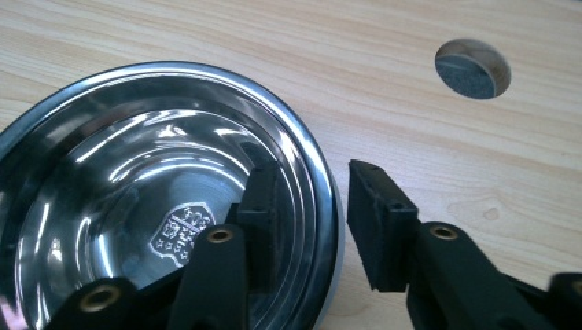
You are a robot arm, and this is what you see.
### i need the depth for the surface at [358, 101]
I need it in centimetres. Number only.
18.6

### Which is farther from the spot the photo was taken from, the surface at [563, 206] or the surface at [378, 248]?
surface at [563, 206]

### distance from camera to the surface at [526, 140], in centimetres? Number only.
17.9

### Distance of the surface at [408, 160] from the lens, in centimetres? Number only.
17.3

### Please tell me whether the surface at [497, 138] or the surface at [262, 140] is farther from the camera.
surface at [497, 138]

